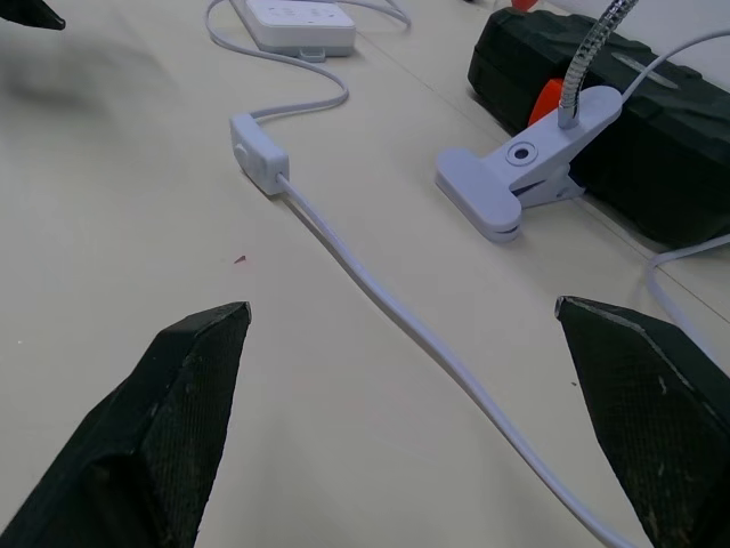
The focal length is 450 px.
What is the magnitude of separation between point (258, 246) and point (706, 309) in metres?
0.262

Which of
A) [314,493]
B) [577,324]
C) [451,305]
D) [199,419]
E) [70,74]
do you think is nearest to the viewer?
[199,419]

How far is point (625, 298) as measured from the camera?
0.845ft

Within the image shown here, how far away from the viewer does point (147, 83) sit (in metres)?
0.324

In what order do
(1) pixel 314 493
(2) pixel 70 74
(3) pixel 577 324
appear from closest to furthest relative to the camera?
(3) pixel 577 324 → (1) pixel 314 493 → (2) pixel 70 74

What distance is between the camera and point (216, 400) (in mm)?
80

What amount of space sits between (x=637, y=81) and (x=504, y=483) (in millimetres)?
260

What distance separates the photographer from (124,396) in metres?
0.062

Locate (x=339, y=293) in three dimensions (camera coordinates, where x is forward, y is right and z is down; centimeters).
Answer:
(21.9, -1.0, 1.0)

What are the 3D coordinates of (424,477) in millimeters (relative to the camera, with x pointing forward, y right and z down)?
(164, 24, 75)

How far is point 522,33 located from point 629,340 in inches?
13.65

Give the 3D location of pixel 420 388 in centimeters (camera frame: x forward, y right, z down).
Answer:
(19.1, 2.6, 4.9)

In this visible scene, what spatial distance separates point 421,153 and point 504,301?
5.54 inches

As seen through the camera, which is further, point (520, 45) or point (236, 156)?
point (520, 45)

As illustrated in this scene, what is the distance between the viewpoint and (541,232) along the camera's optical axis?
28.7cm

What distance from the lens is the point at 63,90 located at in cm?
29.8

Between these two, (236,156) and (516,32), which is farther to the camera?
(516,32)

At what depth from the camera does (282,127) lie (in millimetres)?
315

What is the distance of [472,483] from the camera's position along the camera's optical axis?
166 millimetres

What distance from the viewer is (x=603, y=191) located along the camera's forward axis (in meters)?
0.311

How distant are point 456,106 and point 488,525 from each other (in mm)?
337
